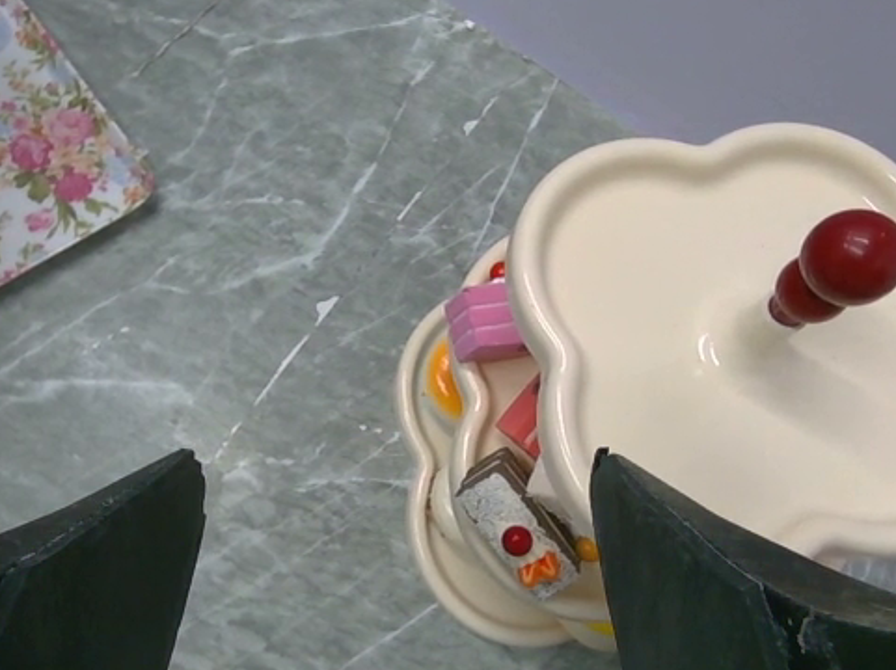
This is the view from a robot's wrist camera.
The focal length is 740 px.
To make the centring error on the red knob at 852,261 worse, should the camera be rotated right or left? left
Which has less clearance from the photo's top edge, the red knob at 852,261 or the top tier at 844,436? the red knob
